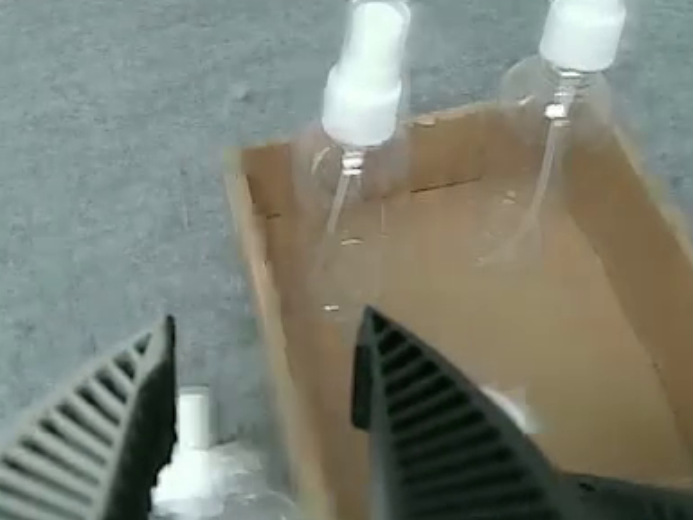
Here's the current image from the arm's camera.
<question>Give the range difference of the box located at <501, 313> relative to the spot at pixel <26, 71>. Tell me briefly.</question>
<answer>About -6.3 centimetres.</answer>
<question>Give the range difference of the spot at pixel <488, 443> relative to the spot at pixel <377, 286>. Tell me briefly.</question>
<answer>About -25.8 centimetres.</answer>
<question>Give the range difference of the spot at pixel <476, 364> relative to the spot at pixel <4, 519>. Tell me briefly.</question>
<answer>About 26.1 centimetres.</answer>
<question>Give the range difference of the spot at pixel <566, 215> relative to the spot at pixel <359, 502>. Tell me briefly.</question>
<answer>About 7.7 centimetres.</answer>
